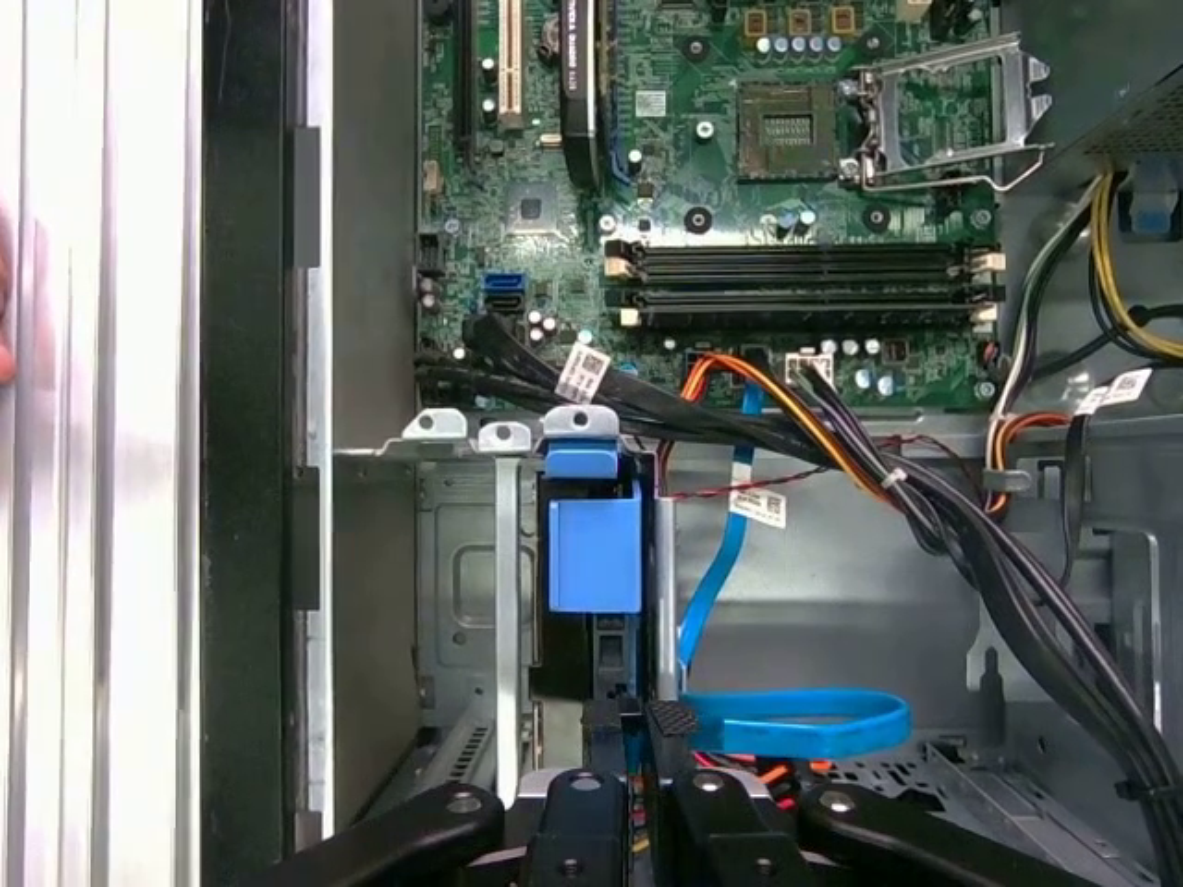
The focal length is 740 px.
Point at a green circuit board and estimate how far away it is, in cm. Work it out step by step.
Pixel: (688, 72)
Endpoints: (422, 197), (993, 206)
Span in the image = √((993 - 422)² + (206 - 197)²) = 571 px
Physical span ≈ 24.5 cm
Depth = focal length · physical span / span in the image = 740 · 24.5 / 571 = 31.8 cm
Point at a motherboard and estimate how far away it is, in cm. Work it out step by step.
Pixel: (655, 193)
Endpoints: (420, 205), (995, 205)
Span in the image = 995 - 420 = 575 px
Physical span ≈ 24.6 cm
Depth = focal length · physical span / span in the image = 740 · 24.6 / 575 = 31.7 cm
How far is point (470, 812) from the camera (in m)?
0.10
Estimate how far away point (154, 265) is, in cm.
34.4
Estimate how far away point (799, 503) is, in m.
0.33
